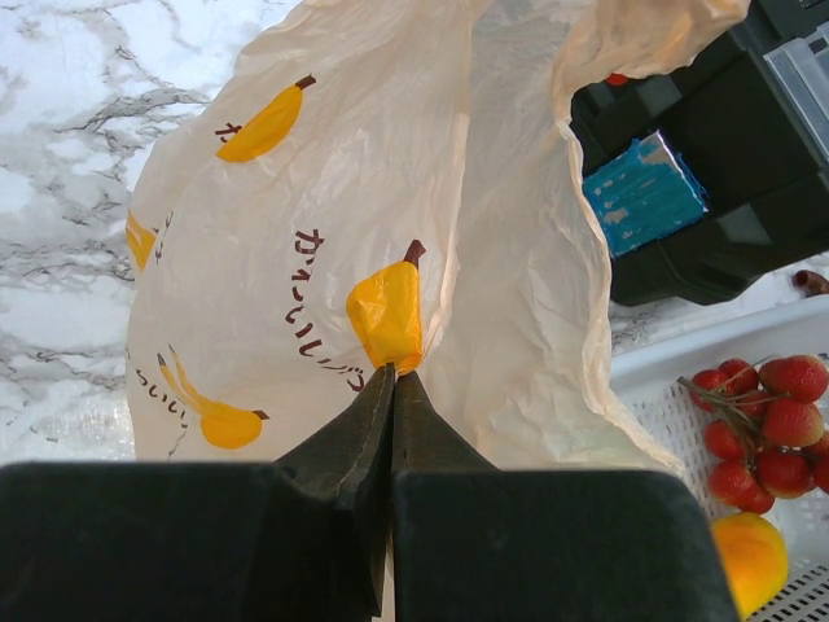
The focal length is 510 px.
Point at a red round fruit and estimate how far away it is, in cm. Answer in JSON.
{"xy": [744, 379], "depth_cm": 44.2}
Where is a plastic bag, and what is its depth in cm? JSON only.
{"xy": [407, 119], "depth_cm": 15.7}
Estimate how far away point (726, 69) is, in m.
0.302
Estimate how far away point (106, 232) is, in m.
0.350
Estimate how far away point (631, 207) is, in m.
0.370
